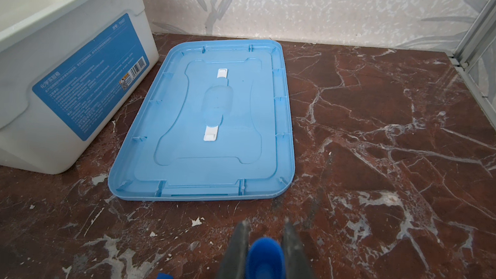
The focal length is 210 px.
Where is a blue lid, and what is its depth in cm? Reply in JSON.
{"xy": [208, 144], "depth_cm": 31.5}
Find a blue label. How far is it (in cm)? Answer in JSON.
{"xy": [85, 87], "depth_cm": 30.1}
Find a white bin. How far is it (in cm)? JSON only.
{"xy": [62, 37], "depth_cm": 26.1}
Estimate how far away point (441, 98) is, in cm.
36.6
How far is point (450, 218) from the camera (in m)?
0.246
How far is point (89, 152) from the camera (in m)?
0.322
